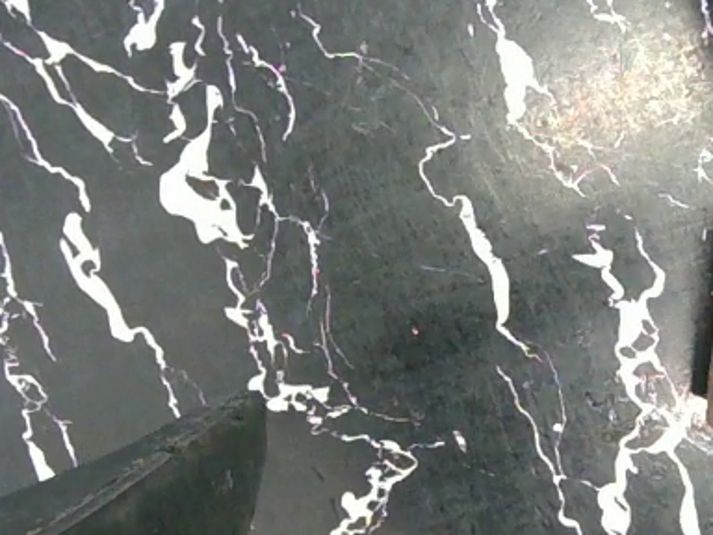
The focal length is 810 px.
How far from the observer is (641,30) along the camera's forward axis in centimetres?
26.8

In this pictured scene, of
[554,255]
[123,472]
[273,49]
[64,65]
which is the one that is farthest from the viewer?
[64,65]

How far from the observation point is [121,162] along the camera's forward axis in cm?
32.4

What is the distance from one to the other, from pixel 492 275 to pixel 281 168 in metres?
0.087

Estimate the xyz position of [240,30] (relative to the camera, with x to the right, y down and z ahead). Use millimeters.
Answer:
(-40, -85, 307)

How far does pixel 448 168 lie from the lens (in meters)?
0.290

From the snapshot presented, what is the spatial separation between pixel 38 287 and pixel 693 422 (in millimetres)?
256

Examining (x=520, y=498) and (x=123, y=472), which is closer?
(x=123, y=472)

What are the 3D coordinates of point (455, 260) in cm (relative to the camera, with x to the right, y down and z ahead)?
(3.7, -0.2, 29.3)

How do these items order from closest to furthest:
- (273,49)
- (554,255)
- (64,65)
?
(554,255)
(273,49)
(64,65)

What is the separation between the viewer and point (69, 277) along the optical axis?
33.5 cm

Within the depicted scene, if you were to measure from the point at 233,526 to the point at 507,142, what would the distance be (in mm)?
185

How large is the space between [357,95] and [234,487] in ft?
0.616

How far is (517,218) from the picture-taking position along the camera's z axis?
0.936 ft

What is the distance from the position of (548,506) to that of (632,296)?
0.086 meters

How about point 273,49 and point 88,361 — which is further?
point 88,361

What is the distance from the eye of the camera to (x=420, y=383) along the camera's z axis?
30.1 cm

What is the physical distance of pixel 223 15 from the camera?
30.8 cm

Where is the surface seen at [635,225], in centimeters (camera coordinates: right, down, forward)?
(9.9, -1.5, 27.4)

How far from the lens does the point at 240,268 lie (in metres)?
0.315

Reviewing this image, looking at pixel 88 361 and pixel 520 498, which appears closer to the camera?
pixel 520 498

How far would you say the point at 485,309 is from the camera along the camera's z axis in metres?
0.291

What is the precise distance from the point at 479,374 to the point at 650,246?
78 millimetres
